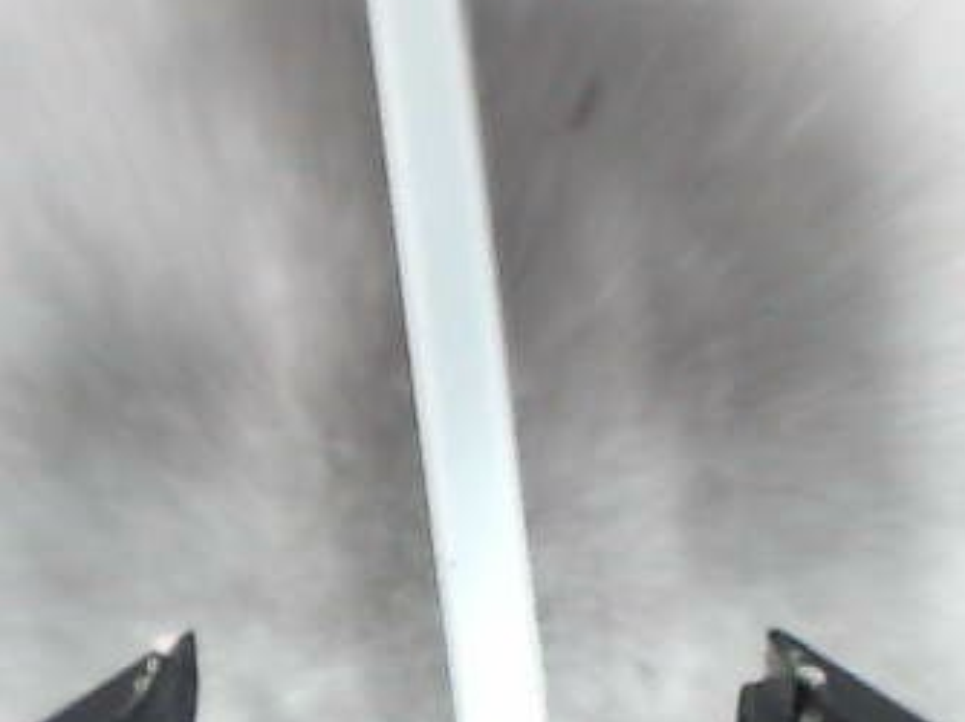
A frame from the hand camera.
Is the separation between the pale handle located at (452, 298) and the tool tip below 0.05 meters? No
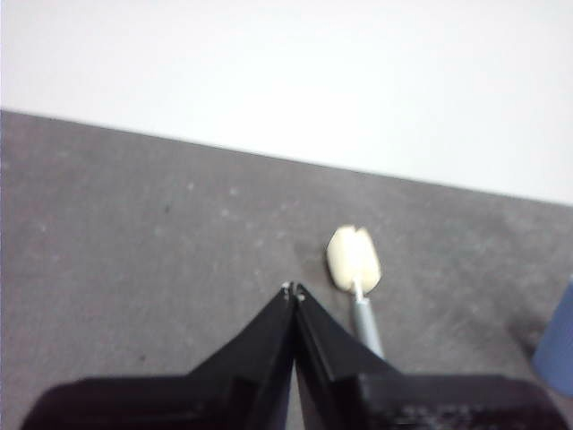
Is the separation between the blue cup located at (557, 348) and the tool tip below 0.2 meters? No
